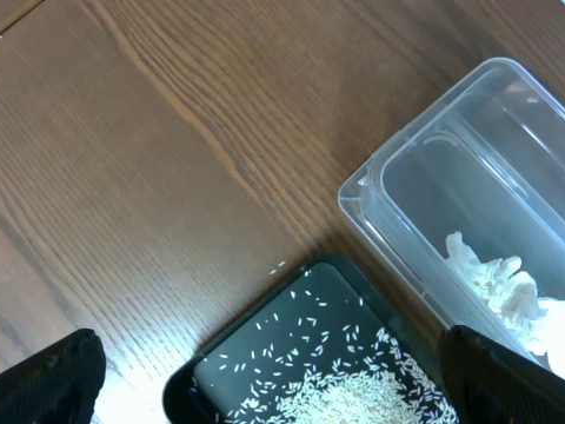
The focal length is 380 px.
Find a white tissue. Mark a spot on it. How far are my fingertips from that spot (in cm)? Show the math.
Where the fingertips would meet: at (264, 348), depth ≈ 9.5 cm
White tissue: at (550, 323), depth ≈ 29.7 cm
Ahead = object depth - fingertip depth = 29.7 - 9.5 = 20.2 cm
Right of the fingertips ≈ 22.2 cm
Down from the fingertips ≈ 5.3 cm
Straight-line distance = √(ahead² + right² + down²) = √(20.2² + 22.2² + 5.3²) = 30.5 cm
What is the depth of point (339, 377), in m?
0.332
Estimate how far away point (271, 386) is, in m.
0.331
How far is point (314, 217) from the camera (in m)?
0.353
